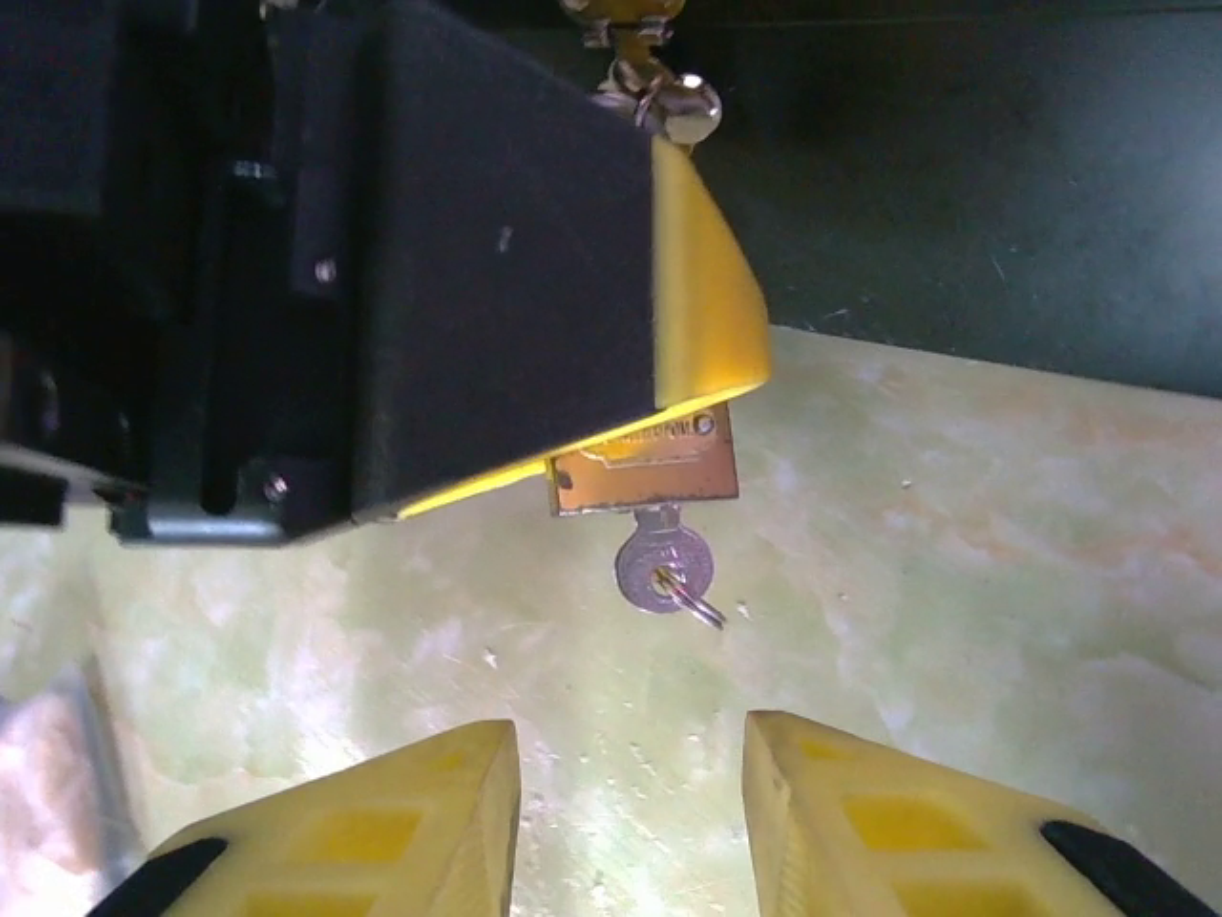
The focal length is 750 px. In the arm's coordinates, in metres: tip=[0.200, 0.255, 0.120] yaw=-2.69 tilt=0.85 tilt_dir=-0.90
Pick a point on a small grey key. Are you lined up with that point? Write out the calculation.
Small grey key: pixel (663, 570)
Spot straight below the gripper: (734, 755)
Gap right in the picture: about 0.002 m
Gap up in the picture: about 0.027 m
Picture right, in the arm's axes = (cos(yaw), sin(yaw)) = (cos(-2.69), sin(-2.69)) = (-0.900, -0.436)
Picture up, in the arm's axes = (-sin(yaw), cos(yaw)) = (0.436, -0.900)
Move = gap right * picture right + gap up * picture up = 0.002 * (-0.900, -0.436) + 0.027 * (0.436, -0.900) = (0.010, -0.025) m
New position = tip + move = (0.200, 0.255) + (0.010, -0.025) = (0.210, 0.230) m
Length of the move = sqrt(0.010^2 + (-0.025)^2) = 0.027 m
Lined up (within 0.02 m)? 0.027 >= 0.02, so no
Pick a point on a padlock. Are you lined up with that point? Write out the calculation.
Padlock: pixel (642, 459)
Spot straight below the gripper: (734, 755)
Gap right in the picture: about 0.002 m
Gap up in the picture: about 0.043 m
Picture right, in the arm's axes = (cos(yaw), sin(yaw)) = (cos(-2.69), sin(-2.69)) = (-0.900, -0.436)
Picture up, in the arm's axes = (-sin(yaw), cos(yaw)) = (0.436, -0.900)
Move = gap right * picture right + gap up * picture up = 0.002 * (-0.900, -0.436) + 0.043 * (0.436, -0.900) = (0.017, -0.040) m
New position = tip + move = (0.200, 0.255) + (0.017, -0.040) = (0.217, 0.215) m
Length of the move = sqrt(0.017^2 + (-0.040)^2) = 0.043 m
Lined up (within 0.02 m)? 0.043 >= 0.02, so no
